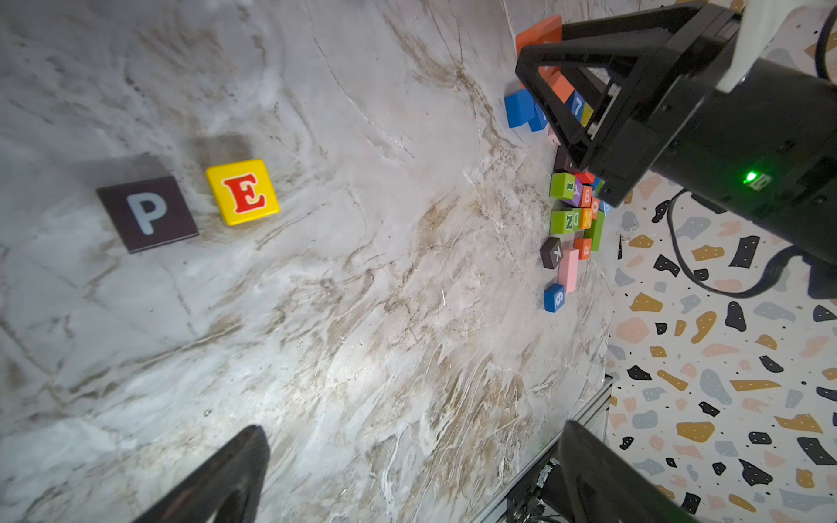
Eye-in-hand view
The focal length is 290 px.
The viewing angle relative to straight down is 40°.
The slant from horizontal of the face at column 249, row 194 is 1°.
